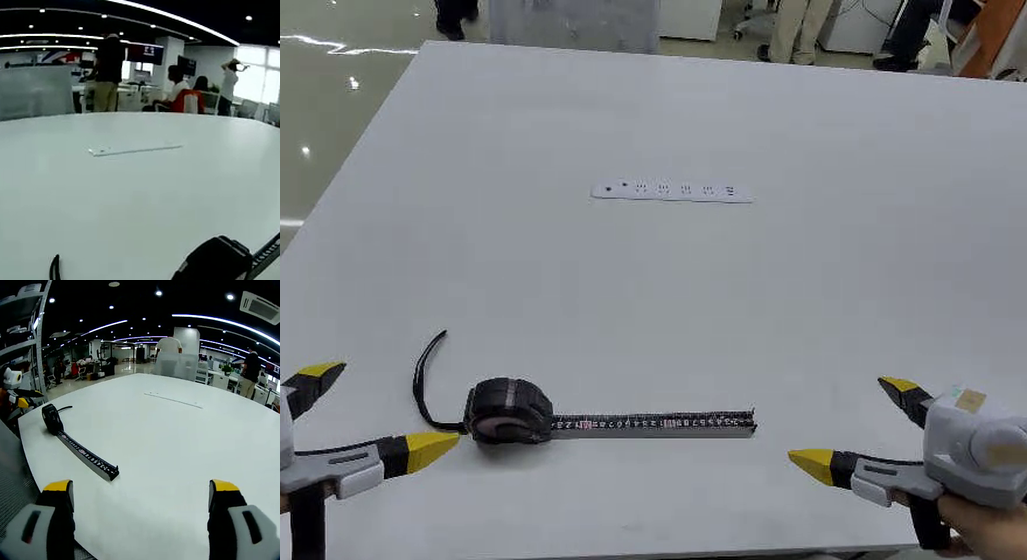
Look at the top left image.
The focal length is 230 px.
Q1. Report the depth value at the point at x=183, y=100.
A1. 342.3cm.

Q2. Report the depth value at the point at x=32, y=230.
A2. 28.1cm.

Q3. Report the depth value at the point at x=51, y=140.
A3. 68.0cm.

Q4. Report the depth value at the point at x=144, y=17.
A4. 552.5cm.

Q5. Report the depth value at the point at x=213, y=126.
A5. 120.3cm.

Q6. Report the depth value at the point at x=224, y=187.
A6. 47.2cm.

